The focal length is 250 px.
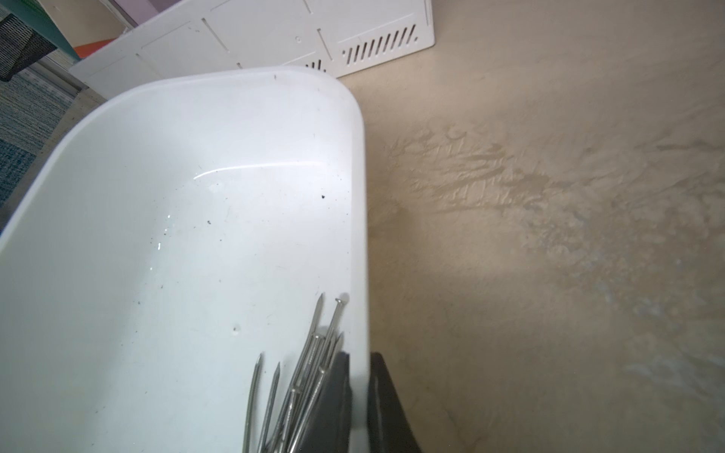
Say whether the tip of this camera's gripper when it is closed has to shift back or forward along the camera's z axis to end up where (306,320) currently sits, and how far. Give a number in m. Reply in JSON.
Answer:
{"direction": "forward", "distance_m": 0.049}

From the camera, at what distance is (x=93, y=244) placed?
150mm

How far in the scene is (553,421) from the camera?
0.10 meters

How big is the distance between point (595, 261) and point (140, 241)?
0.26m

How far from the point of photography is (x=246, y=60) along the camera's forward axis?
8.60 inches

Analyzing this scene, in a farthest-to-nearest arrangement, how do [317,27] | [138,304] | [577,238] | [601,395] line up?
[317,27]
[138,304]
[577,238]
[601,395]

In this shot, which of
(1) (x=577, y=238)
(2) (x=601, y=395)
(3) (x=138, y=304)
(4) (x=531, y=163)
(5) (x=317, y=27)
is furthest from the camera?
(5) (x=317, y=27)

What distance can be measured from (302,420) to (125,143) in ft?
0.62

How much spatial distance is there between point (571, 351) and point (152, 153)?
25.9cm

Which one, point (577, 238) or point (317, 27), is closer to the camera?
point (577, 238)

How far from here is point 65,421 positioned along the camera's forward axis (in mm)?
131

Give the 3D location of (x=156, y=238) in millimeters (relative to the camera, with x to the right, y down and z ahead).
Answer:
(-142, 9, 178)

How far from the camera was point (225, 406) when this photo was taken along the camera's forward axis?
0.441ft

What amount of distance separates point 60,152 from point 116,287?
77 millimetres

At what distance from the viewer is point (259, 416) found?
12.9 centimetres

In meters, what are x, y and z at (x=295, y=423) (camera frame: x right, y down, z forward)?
(-0.031, 0.091, 0.125)

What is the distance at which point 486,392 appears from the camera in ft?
0.36

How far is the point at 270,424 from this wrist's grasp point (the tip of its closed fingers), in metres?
0.07

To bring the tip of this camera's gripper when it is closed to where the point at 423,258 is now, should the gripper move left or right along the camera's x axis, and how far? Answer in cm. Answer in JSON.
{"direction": "right", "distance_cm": 3.6}

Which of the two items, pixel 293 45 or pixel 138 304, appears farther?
pixel 293 45

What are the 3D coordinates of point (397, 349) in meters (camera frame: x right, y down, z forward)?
(0.020, 0.059, 0.130)

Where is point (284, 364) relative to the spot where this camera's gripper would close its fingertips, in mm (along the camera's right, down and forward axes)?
(-41, 19, 41)

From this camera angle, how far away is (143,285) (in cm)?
16.6

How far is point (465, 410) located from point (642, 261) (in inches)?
3.81

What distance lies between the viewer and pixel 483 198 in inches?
5.64

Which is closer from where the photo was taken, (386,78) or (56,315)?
(56,315)
